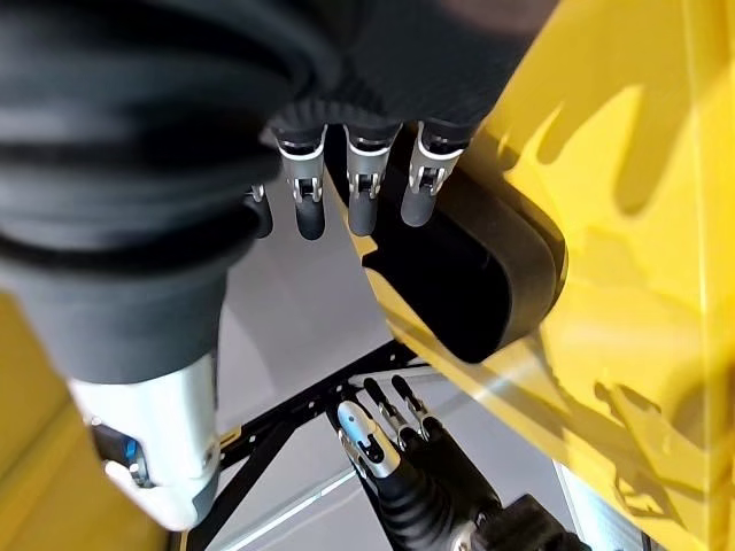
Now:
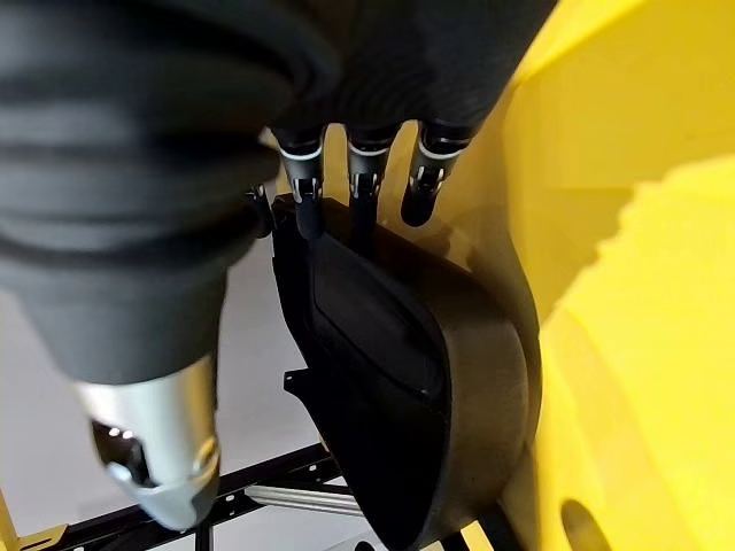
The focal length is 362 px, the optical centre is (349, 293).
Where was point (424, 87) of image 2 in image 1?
on the gripper
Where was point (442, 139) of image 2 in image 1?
on the gripper
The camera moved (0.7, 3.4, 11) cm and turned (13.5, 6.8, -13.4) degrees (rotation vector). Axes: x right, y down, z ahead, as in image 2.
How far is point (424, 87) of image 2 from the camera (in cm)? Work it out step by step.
Match in image 1: it moves with the camera, so can't triangulate
Depth by eye ≈ 7.1 cm
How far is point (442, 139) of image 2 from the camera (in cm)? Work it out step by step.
Match in image 1: it moves with the camera, so can't triangulate
Depth by eye ≈ 10.2 cm
